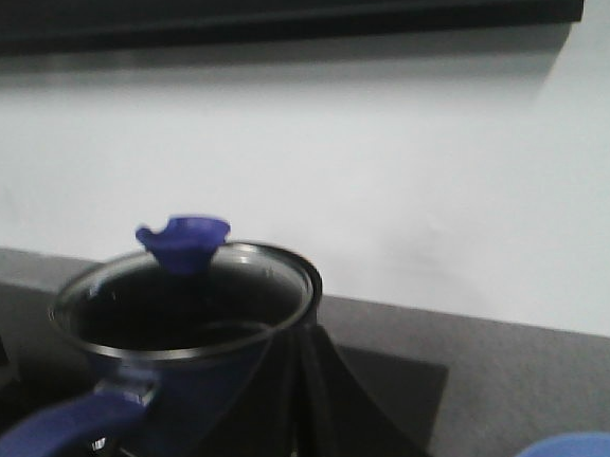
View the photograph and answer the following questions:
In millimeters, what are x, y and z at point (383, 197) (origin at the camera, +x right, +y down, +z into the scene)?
(85, -34, 560)

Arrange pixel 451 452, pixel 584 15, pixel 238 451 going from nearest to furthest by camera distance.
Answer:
pixel 238 451 → pixel 451 452 → pixel 584 15

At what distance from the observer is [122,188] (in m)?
0.663

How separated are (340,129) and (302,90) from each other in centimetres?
5.7

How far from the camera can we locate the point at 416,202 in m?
0.550

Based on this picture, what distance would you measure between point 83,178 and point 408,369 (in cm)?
47.1

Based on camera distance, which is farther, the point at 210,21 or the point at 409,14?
the point at 210,21

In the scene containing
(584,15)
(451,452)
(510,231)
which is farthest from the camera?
(510,231)

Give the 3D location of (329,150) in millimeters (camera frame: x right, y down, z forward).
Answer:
(27, -84, 560)

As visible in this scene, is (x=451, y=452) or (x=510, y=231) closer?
(x=451, y=452)

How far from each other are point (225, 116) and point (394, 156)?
195 mm

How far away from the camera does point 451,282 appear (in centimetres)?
57.3

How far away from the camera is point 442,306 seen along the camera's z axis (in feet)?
1.933

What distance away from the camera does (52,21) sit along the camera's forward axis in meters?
0.542

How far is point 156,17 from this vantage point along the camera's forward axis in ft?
1.645

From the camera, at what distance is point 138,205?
0.666 meters

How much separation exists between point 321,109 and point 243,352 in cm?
32.2

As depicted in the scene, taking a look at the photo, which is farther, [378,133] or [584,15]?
[378,133]

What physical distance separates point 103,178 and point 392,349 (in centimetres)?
41.8

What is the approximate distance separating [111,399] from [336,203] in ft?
1.148

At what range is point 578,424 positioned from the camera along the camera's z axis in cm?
42.3

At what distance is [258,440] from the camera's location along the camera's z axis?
0.071m

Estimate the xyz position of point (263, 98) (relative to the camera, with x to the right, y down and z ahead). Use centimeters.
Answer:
(-4.5, -14.1, 56.2)
